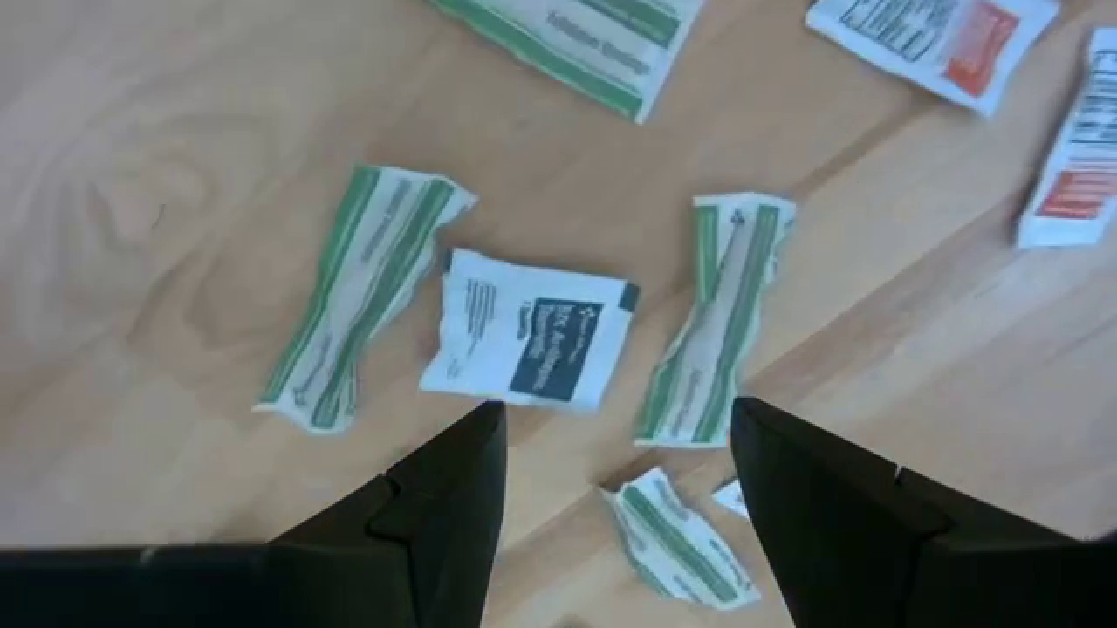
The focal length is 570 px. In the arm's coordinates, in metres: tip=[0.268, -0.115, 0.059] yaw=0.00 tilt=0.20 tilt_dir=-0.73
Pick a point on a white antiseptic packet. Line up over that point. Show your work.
White antiseptic packet: at (1072, 206)
Spot straight below the gripper: (569, 292)
Gap right in the image ~ 0.155 m
Gap up in the image ~ 0.019 m
Image right, in the arm's axes = (cos(yaw), sin(yaw)) = (cos(0.00), sin(0.00)) = (1.000, 0.000)
Image up, in the arm's axes = (-sin(yaw), cos(yaw)) = (0.000, 1.000)
Move = gap right * image right + gap up * image up = 0.155 * (1.000, 0.000) + 0.019 * (0.000, 1.000) = (0.155, 0.019) m
New position = tip + move = (0.268, -0.115) + (0.155, 0.019) = (0.423, -0.096) m
Distance to move = sqrt(0.155**2 + 0.019**2) = 0.156 m
Lined up before the move (within 0.02 m)? 0.156 >= 0.02, so no
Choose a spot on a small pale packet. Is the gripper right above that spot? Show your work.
Small pale packet: at (742, 220)
Spot straight below the gripper: (569, 292)
Gap right in the image ~ 0.049 m
Gap up in the image ~ 0.019 m
Image right, in the arm's axes = (cos(yaw), sin(yaw)) = (cos(0.00), sin(0.00)) = (1.000, 0.000)
Image up, in the arm's axes = (-sin(yaw), cos(yaw)) = (0.000, 1.000)
Move = gap right * image right + gap up * image up = 0.049 * (1.000, 0.000) + 0.019 * (0.000, 1.000) = (0.049, 0.019) m
New position = tip + move = (0.268, -0.115) + (0.049, 0.019) = (0.317, -0.096) m
Distance to move = sqrt(0.049**2 + 0.019**2) = 0.053 m
Lined up (within 0.02 m)? 0.053 >= 0.02, so no
